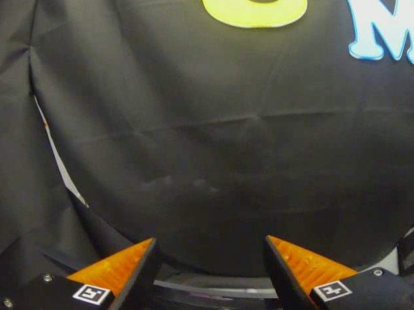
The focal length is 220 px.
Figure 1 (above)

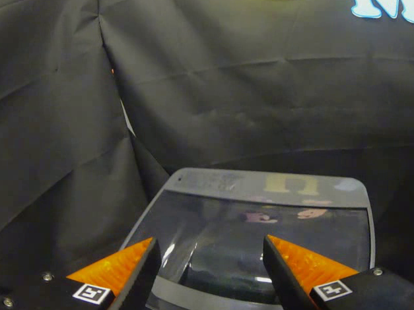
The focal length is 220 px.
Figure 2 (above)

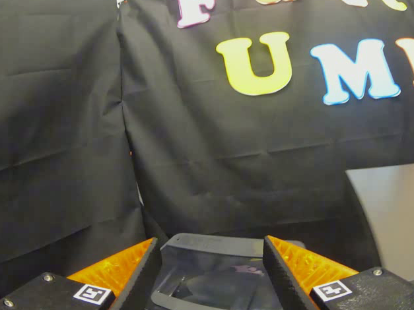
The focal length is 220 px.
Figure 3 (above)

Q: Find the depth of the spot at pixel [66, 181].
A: It's 64.6 cm away.
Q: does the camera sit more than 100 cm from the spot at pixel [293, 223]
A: No.
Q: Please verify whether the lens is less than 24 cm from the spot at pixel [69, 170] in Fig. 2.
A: No.
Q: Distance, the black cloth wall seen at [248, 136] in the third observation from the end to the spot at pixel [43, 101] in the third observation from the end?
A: Close to 59.8 cm.
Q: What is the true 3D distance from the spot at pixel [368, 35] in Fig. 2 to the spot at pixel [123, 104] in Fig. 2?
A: Around 73.0 cm.
